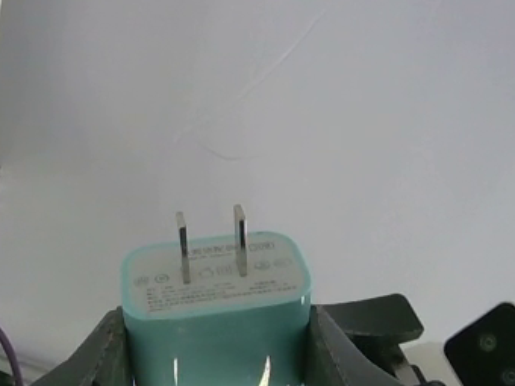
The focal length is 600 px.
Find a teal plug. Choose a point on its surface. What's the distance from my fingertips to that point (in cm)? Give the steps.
Where the fingertips would meet: pixel (222, 323), depth ≈ 14.9 cm
Teal plug: pixel (217, 306), depth ≈ 12.3 cm
Ahead = object depth - fingertip depth = 12.3 - 14.9 = -2.6 cm
Right of the fingertips ≈ -0.1 cm
Down from the fingertips ≈ -0.7 cm
Total distance = sqrt(ahead^2 + right^2 + down^2) = sqrt((-2.6)^2 + (-0.1)^2 + (-0.7)^2) = 2.7 cm
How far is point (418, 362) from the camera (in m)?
0.276
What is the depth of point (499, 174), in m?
0.638
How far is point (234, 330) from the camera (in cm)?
12.5
